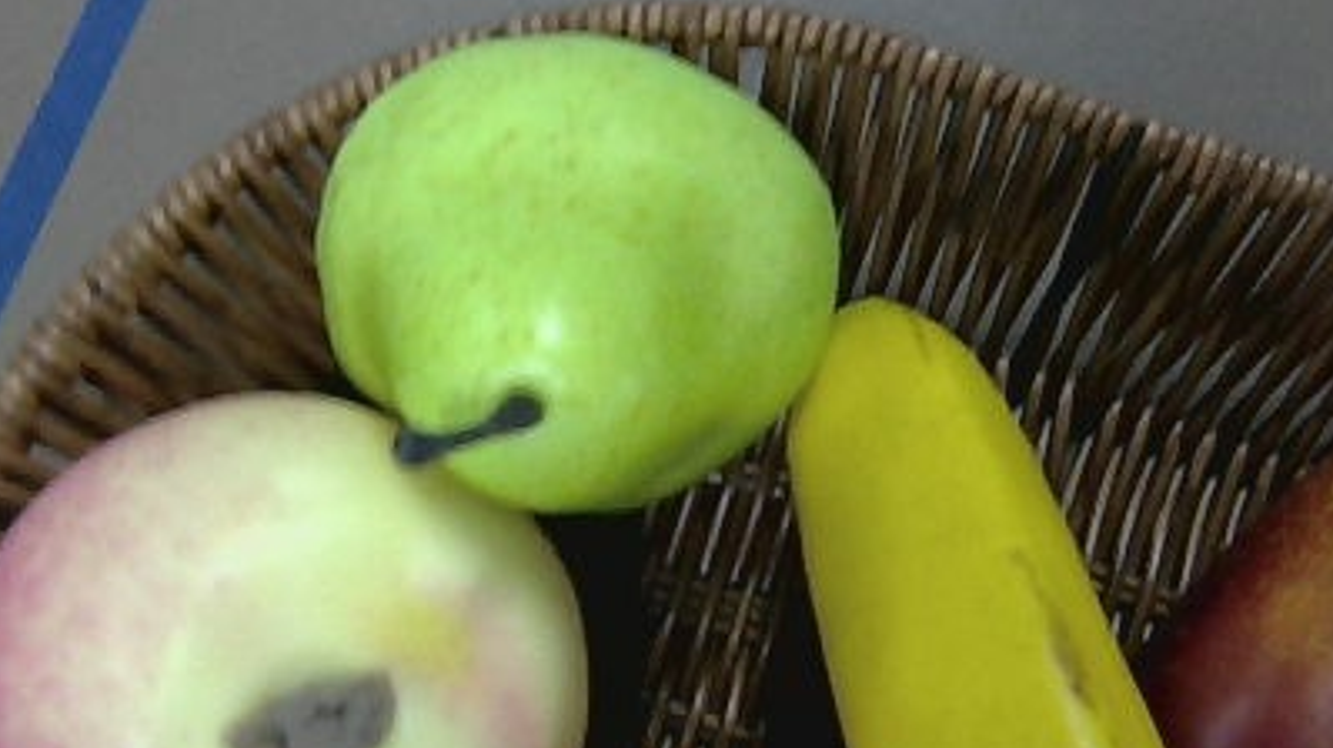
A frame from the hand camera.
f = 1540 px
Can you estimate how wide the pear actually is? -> 0.074 meters
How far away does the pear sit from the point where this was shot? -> 0.196 meters
